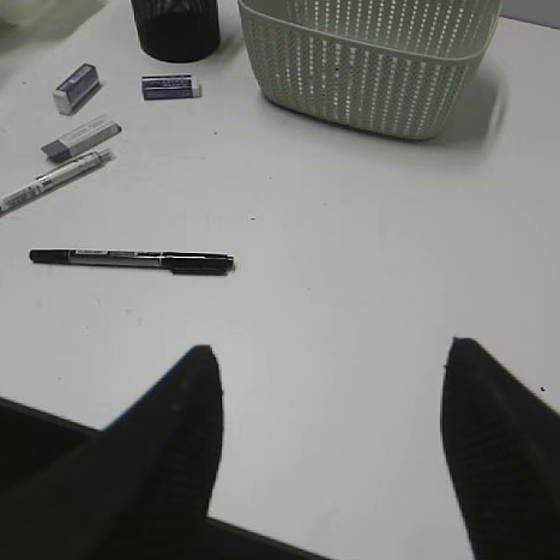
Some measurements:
Would a leftward move of the gripper carry it away from the black pen at (x=131, y=258)?
1) Yes
2) No
Answer:
2
Horizontally in the image, which side of the basket at (x=362, y=60) is the gripper on?
1) left
2) right
Answer:
1
Which vertical image direction gets the gripper out of the way of the basket at (x=362, y=60)?
1) up
2) down
Answer:
2
Moving 100 mm along the pointing direction, do the gripper's fingertips undershoot the black pen at (x=131, y=258)?
1) Yes
2) No
Answer:
1
Assuming the basket at (x=362, y=60) stays put, should the black pen at (x=131, y=258) be carried down or up in the picture to reach it?
1) down
2) up
Answer:
2
